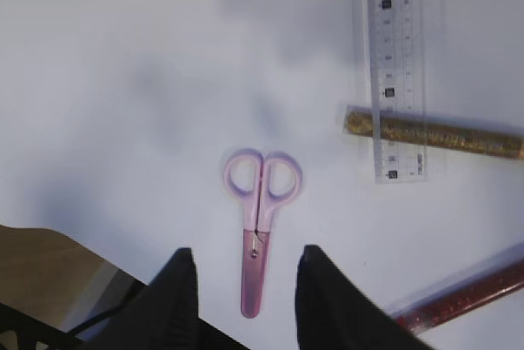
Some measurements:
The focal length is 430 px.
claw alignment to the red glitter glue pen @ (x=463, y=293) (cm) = right by 14.1, then down by 11.1
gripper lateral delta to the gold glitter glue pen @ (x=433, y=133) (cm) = right by 11.5
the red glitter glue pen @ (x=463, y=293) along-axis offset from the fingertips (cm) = 11.1
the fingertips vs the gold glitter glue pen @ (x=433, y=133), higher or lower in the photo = lower
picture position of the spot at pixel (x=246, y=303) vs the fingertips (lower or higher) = lower
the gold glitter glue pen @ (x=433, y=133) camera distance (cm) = 25.4
